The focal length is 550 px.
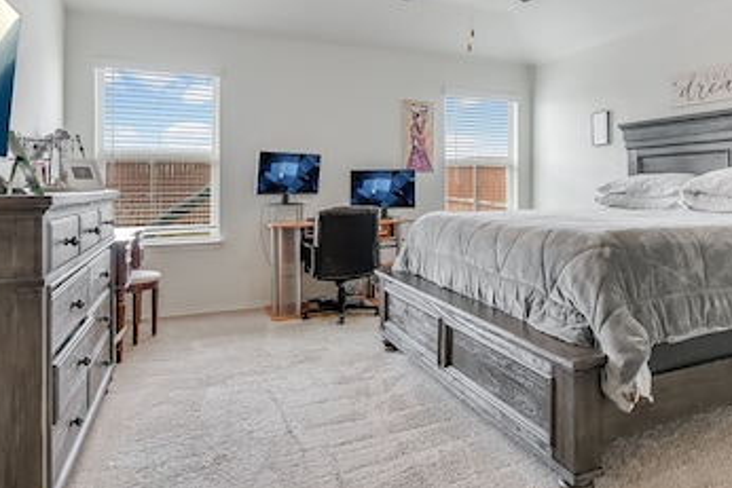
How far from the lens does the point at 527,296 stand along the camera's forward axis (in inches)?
92.6

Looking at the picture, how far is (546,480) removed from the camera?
84.6 inches

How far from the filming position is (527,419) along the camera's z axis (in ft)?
7.22

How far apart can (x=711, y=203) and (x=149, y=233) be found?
4.50 metres

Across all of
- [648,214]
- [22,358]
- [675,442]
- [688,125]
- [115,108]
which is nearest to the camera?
[22,358]

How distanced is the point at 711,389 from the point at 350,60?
4.42 metres

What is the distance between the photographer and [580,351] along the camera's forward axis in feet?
6.39

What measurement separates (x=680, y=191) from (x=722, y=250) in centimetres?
152

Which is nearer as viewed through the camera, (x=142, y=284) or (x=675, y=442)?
(x=675, y=442)

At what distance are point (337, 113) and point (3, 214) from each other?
3966 millimetres

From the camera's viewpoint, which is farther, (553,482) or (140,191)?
(140,191)

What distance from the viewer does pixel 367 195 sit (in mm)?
5523

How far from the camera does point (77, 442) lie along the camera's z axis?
2.42 meters

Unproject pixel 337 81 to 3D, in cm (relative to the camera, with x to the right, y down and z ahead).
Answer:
(-25, -163, 547)

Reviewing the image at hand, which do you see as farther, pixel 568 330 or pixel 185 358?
pixel 185 358

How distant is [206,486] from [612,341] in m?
1.62

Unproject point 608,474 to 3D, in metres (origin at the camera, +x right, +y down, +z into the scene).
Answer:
(0.97, 0.91, 2.16)

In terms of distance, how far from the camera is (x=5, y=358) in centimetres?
186

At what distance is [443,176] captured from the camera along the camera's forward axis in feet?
19.5

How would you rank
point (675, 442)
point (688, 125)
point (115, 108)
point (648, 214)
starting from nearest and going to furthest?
1. point (675, 442)
2. point (648, 214)
3. point (688, 125)
4. point (115, 108)

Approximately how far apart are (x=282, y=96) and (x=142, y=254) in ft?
5.95

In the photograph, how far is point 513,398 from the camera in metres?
2.30

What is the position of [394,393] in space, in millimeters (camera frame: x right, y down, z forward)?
(189, 794, 3119)
